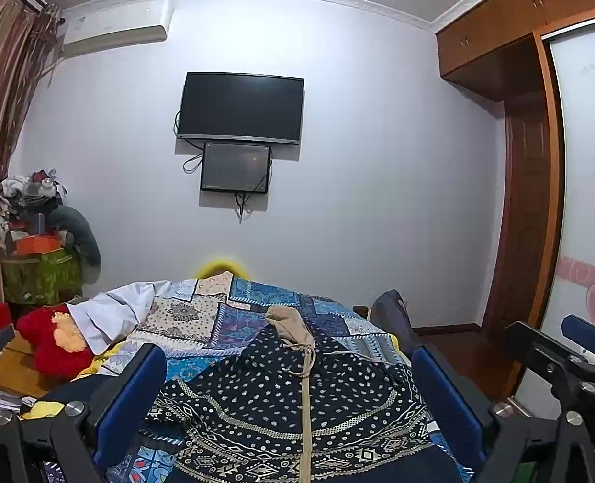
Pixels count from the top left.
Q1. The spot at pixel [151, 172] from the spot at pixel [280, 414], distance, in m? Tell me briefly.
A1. The distance is about 1.67 metres.

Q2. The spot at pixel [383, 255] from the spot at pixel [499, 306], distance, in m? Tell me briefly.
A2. The distance is about 1.16 metres.

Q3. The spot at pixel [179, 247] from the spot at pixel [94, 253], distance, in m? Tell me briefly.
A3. The distance is about 0.60 metres.

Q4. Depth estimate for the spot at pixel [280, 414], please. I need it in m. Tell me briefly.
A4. Around 0.49 metres.

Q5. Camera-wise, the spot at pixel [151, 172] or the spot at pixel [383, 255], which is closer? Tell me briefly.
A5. Pretty sure it's the spot at pixel [151, 172].

